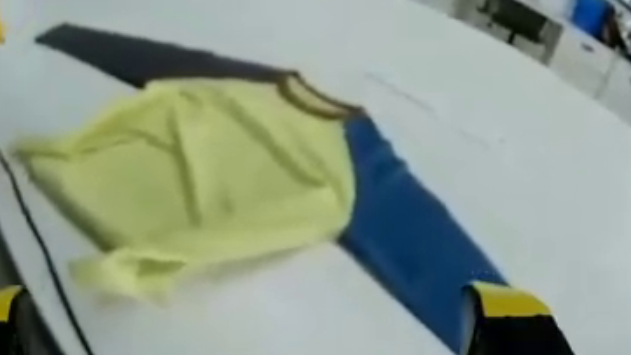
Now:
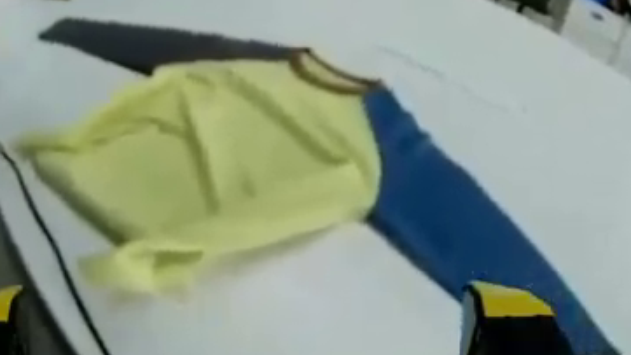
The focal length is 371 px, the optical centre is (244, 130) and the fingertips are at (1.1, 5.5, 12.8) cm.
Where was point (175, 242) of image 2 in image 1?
[158, 251]
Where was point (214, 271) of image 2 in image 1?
[193, 281]
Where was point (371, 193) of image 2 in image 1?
[344, 215]
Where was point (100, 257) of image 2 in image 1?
[88, 262]
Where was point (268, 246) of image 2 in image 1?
[246, 260]
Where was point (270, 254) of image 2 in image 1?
[247, 268]
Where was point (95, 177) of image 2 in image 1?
[84, 184]
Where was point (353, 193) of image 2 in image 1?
[328, 215]
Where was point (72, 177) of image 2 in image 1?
[63, 183]
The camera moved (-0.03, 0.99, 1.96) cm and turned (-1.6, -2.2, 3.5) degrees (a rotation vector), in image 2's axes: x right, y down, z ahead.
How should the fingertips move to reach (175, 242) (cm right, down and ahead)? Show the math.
In image 1: (158, 251)
Lens distortion: small
Corrected for the turn = (158, 251) rotated by (1.6, 2.2, -3.5) degrees = (181, 243)
Shift in x = 181 − 175 = 6 px, too small to triangulate
Estimated depth ≈ 25.6 cm
Right of the camera ≈ -5.0 cm
Down from the camera ≈ 8.0 cm
Offset = (right, down, depth) − fingertips = (-5.0, 8.0, 25.6) − (1.1, 5.5, 12.8) = (-6.1, 2.5, 12.8) cm
Would the fingertips close on that exact spot? no
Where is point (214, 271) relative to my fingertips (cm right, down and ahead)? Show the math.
In image 1: (193, 281)
Lens distortion: small
Corrected for the turn = (193, 281) rotated by (1.6, 2.2, -3.5) degrees = (217, 271)
Shift in x = 217 − 214 = 3 px, too small to triangulate
Estimated depth ≈ 27.5 cm
Right of the camera ≈ -2.4 cm
Down from the camera ≈ 11.0 cm
Offset = (right, down, depth) − fingertips = (-2.4, 11.0, 27.5) − (1.1, 5.5, 12.8) = (-3.5, 5.5, 14.7) cm
Would the fingertips close on that exact spot? no
